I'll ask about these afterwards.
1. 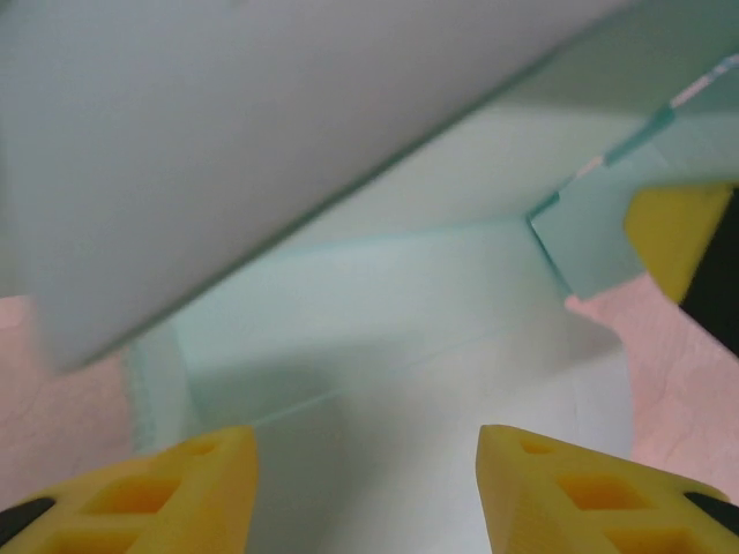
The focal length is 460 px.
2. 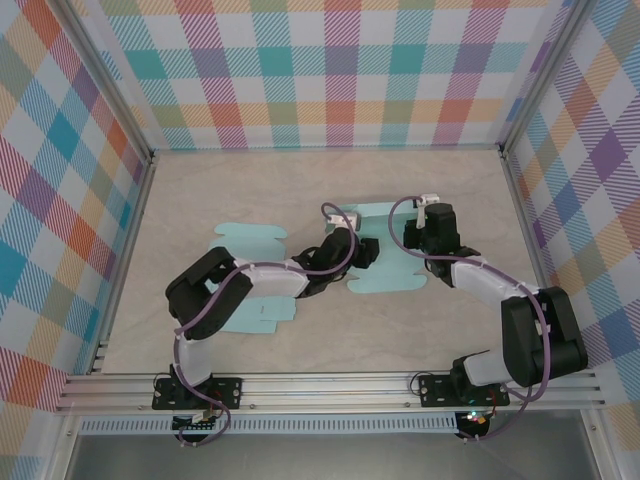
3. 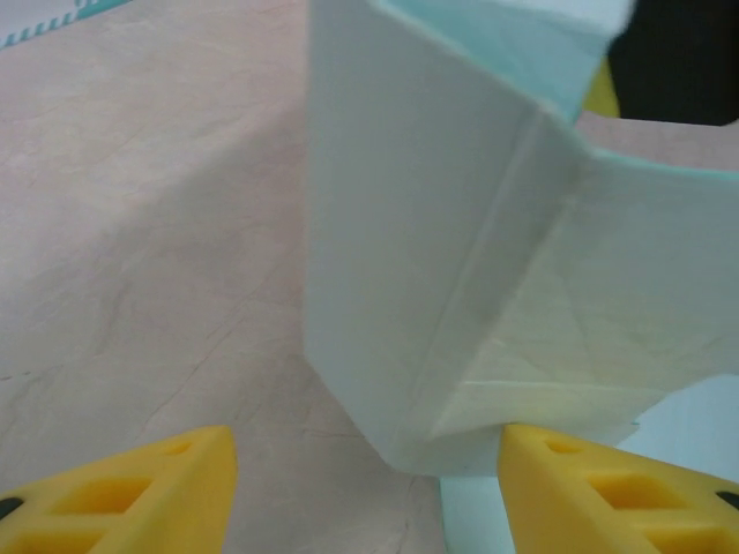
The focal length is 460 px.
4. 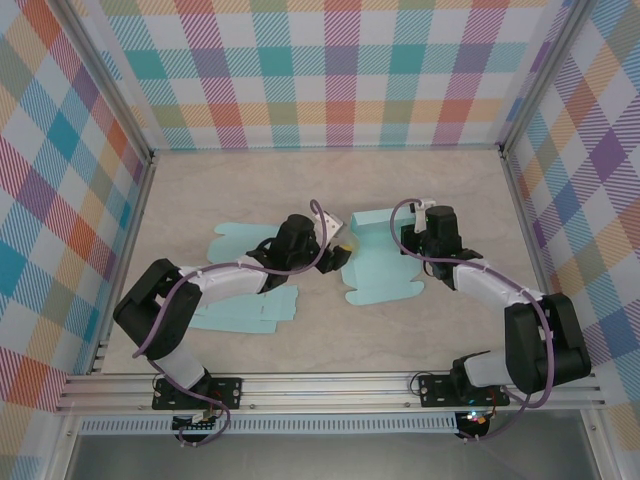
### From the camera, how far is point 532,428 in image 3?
Approx. 0.086 m

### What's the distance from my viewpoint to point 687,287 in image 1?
Approx. 0.126 m

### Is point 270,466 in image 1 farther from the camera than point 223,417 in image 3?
No

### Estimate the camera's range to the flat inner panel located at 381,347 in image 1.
Approx. 0.200 m

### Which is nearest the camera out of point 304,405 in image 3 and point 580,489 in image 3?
Point 580,489 in image 3

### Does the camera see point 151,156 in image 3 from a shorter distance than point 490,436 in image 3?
No

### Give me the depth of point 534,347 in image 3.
Approx. 0.073 m

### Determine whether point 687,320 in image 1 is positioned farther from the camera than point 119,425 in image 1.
Yes

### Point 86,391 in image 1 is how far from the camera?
Approx. 0.149 m

